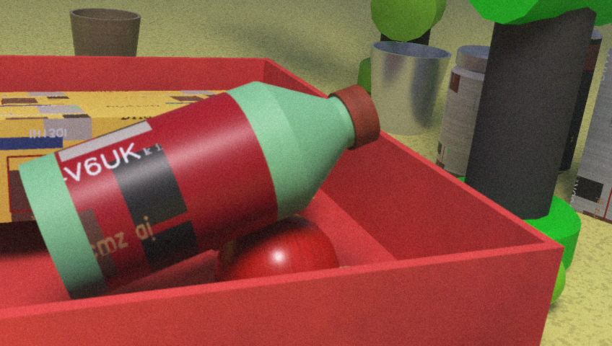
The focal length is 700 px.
Please determine how far apart pixel 420,205 and the bottle @ 188,180 are. (in m) Round it. Answer: Approximately 0.19 meters.
What's the length of the vector from the cup @ 406,84 to pixel 293,322? (in m) Round it. Answer: It comes to 0.46 meters.
So how far away from us is the cup @ 406,84 in this picture? (in m) Round it. Answer: That's 0.71 meters.
